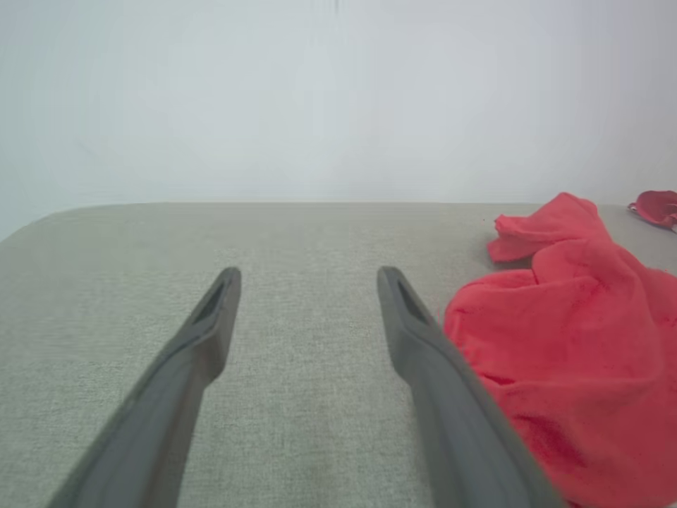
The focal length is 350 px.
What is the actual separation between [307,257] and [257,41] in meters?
0.40

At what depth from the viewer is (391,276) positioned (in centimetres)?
10.6

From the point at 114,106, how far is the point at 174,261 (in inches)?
15.28

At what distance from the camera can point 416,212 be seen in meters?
0.45

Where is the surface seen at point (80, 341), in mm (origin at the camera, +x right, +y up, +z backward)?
(-185, -63, -222)

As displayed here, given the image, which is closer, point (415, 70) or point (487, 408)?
point (487, 408)

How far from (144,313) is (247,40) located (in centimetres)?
46.3

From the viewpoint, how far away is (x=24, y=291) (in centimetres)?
26.5

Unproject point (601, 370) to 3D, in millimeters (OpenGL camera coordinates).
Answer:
(144, -64, -192)

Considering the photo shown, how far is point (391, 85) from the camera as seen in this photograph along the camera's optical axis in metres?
0.59

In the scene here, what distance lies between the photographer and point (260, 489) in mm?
162

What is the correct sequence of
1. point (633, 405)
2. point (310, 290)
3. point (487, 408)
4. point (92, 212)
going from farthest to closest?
point (92, 212) → point (310, 290) → point (633, 405) → point (487, 408)

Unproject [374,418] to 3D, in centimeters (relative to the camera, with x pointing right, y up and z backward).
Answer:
(2.1, -9.8, -20.0)

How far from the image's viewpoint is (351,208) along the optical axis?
0.45 m

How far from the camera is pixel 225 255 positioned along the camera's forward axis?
326 mm

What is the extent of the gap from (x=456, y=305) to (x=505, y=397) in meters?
0.06

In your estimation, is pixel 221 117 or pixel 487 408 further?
pixel 221 117

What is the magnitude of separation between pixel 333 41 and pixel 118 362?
544 mm

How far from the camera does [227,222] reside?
0.39m

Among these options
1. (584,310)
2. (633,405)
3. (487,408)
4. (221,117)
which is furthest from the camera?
(221,117)

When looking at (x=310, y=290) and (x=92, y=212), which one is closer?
(x=310, y=290)

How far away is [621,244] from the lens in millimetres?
420

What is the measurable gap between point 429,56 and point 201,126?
1.293 feet
